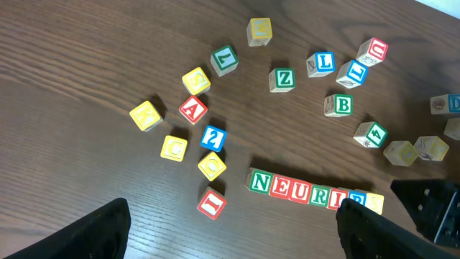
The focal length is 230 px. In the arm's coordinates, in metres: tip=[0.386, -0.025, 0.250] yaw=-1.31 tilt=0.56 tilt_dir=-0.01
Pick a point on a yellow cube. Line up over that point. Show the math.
Yellow cube: at (211, 165)
Where the gripper would land: (202, 168)
Offset right in the picture ~ 0.012 m
Offset up in the picture ~ 0.004 m
Picture right, in the arm's axes = (cos(yaw), sin(yaw)) = (cos(-1.31), sin(-1.31)) = (0.258, -0.966)
Picture up, in the arm's axes = (-sin(yaw), cos(yaw)) = (0.966, 0.258)
Move = offset right * picture right + offset up * picture up = 0.012 * (0.258, -0.966) + 0.004 * (0.966, 0.258) = (0.007, -0.011) m
New position = tip + move = (0.386, -0.025) + (0.007, -0.011) = (0.393, -0.036) m
Length of the move = sqrt(0.007**2 + (-0.011)**2) = 0.013 m
Already lined up (within 0.02 m)? 0.013 < 0.02, so yes
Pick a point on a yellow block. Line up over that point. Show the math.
Yellow block: at (175, 144)
Where the gripper would land: (202, 168)
Offset right in the picture ~ -0.038 m
Offset up in the picture ~ 0.032 m
Picture right, in the arm's axes = (cos(yaw), sin(yaw)) = (cos(-1.31), sin(-1.31)) = (0.258, -0.966)
Picture up, in the arm's axes = (-sin(yaw), cos(yaw)) = (0.966, 0.258)
Move = offset right * picture right + offset up * picture up = -0.038 * (0.258, -0.966) + 0.032 * (0.966, 0.258) = (0.021, 0.045) m
New position = tip + move = (0.386, -0.025) + (0.021, 0.045) = (0.407, 0.020) m
Length of the move = sqrt(0.021**2 + 0.045**2) = 0.050 m
Already lined up (within 0.02 m)? 0.050 >= 0.02, so no
